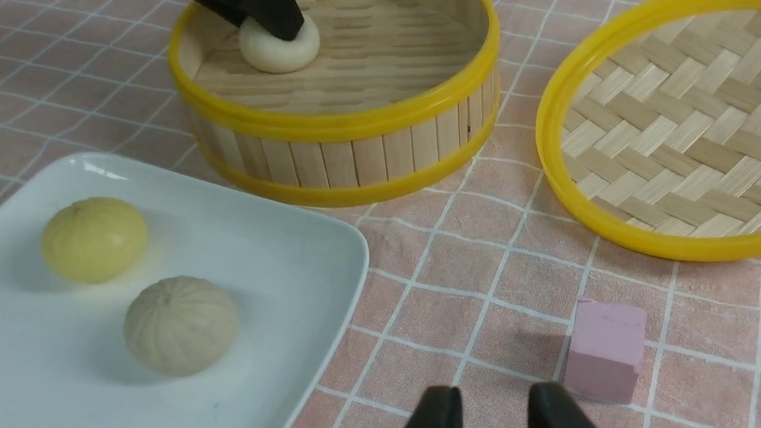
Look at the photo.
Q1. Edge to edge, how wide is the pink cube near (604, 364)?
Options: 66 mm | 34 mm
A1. 34 mm

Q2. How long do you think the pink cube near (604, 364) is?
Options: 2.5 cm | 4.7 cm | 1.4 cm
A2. 4.7 cm

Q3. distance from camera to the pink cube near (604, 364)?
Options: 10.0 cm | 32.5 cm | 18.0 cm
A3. 32.5 cm

